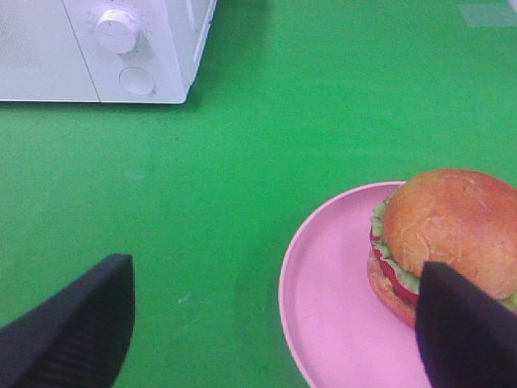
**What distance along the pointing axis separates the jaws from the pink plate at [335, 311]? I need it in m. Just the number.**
0.216

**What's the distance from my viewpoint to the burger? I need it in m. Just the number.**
0.311

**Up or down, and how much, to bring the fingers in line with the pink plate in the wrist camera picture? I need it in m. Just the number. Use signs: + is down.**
0.171

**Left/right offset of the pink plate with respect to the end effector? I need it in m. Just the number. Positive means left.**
-0.047

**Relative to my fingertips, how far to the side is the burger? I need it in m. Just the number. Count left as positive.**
-0.113

